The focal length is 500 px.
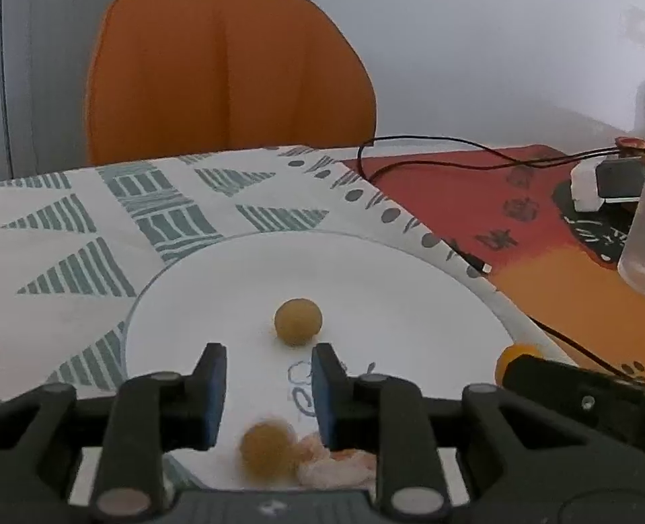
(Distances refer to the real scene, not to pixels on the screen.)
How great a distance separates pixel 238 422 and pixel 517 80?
835 mm

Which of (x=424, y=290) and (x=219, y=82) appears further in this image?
(x=219, y=82)

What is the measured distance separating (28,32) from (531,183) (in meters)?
1.43

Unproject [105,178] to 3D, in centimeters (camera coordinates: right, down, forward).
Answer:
(-19.7, -7.5, 42.0)

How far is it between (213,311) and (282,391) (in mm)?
60

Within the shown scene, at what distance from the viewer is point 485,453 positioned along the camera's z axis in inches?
3.11

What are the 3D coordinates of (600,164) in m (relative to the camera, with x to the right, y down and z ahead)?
(0.340, -0.112, 0.533)

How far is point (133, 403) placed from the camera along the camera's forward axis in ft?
0.28

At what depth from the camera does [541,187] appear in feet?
1.98

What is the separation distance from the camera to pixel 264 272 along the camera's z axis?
301mm

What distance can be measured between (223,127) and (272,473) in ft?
2.08

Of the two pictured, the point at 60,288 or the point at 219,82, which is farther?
the point at 219,82

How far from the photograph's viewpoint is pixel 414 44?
1.01m

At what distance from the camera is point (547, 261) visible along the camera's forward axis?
0.44m

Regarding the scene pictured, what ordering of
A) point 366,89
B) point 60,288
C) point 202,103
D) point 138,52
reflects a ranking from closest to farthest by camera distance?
point 60,288
point 138,52
point 202,103
point 366,89

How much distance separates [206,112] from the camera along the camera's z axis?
2.335ft

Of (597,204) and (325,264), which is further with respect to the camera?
(597,204)

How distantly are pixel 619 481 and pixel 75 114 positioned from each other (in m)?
1.70

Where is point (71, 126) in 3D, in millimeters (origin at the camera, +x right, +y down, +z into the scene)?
(-817, -443, 1451)

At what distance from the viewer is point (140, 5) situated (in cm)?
60.4

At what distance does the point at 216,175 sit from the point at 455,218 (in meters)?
0.23

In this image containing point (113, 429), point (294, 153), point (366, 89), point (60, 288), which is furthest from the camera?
point (366, 89)

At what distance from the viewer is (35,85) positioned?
4.295ft
